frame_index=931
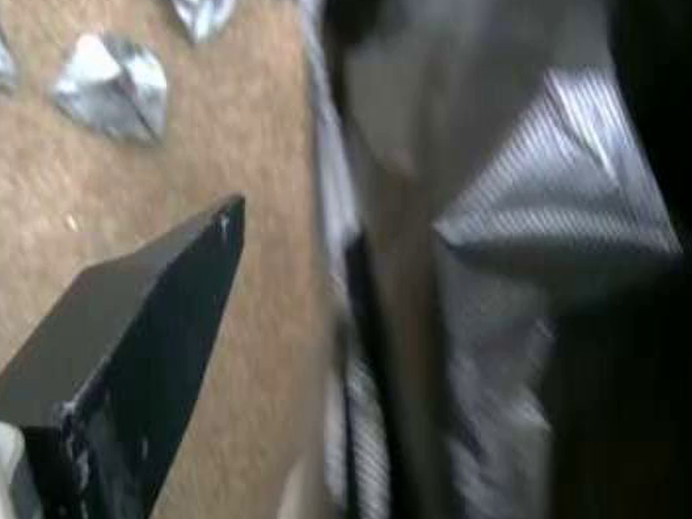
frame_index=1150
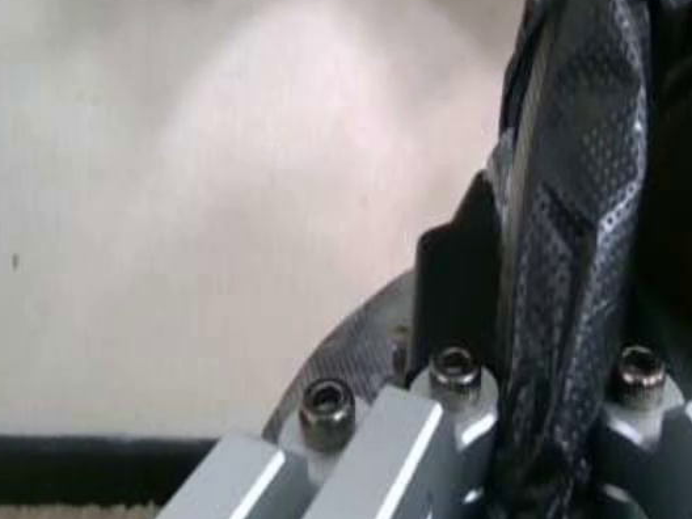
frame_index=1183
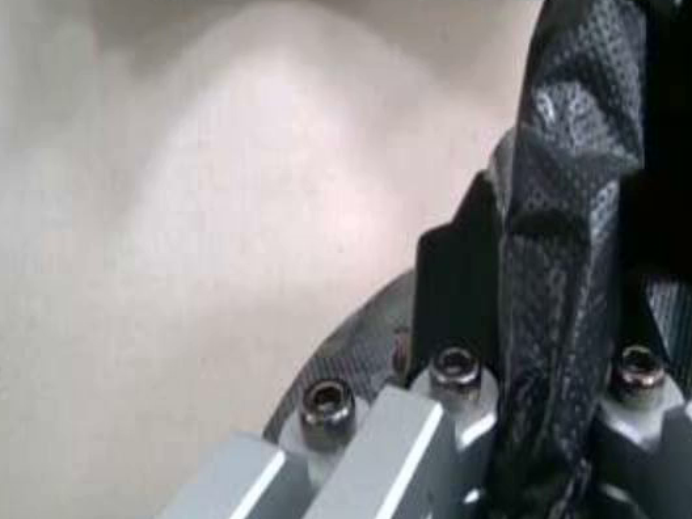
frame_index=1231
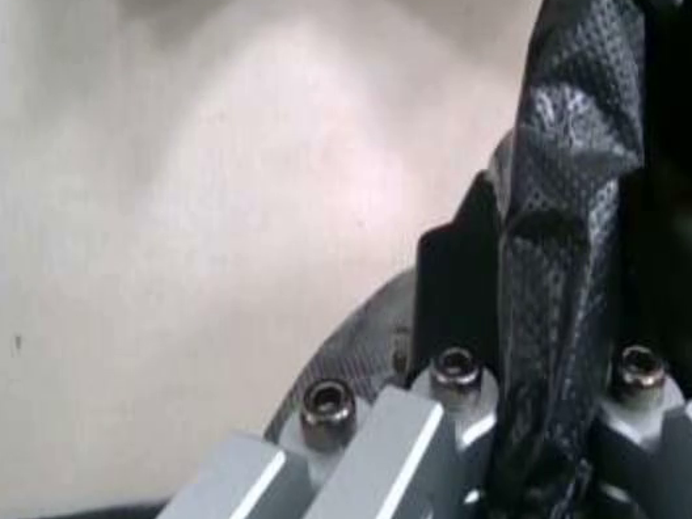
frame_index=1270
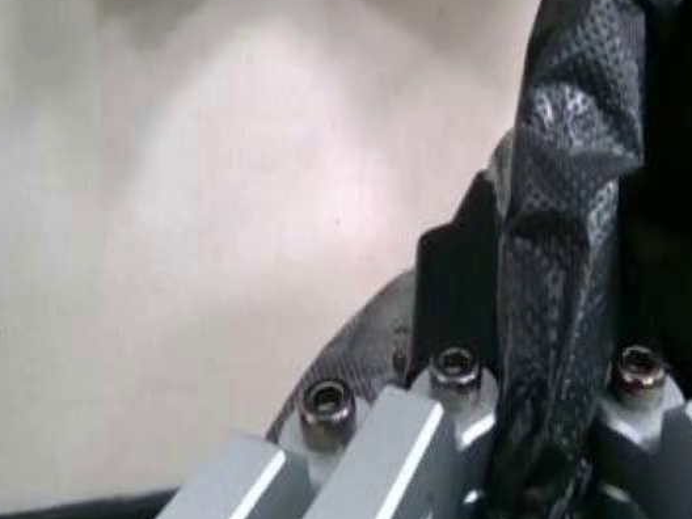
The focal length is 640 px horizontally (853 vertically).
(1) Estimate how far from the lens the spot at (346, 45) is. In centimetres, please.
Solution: It's 40.5 cm away.
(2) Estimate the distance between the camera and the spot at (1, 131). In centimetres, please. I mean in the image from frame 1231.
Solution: About 38.6 cm.
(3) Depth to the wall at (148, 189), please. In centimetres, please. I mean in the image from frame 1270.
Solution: Estimated at 42.4 cm.
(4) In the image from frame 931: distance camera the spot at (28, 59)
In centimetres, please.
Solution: Estimated at 39.1 cm.
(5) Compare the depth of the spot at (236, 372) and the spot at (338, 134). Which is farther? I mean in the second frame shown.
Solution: Farther: the spot at (236, 372)
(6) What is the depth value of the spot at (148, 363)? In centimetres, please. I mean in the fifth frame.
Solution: Looks like 47.7 cm.
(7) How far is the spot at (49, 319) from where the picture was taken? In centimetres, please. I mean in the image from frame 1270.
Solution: 45.0 cm from the camera.
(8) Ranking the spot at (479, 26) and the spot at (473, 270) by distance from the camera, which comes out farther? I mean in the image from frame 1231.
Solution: That would be the spot at (479, 26).
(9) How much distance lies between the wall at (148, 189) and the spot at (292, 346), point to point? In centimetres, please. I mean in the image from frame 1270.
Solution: Just about 13.6 cm.
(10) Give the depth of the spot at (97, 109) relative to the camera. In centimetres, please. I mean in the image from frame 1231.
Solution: Close to 38.8 cm.
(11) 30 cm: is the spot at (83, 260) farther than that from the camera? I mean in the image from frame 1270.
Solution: Yes.
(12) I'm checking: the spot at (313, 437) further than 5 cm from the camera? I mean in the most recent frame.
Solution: Yes.
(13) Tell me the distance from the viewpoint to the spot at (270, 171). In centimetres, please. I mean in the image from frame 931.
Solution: Its depth is about 41.7 cm.
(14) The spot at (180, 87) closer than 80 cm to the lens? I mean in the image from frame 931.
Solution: Yes.
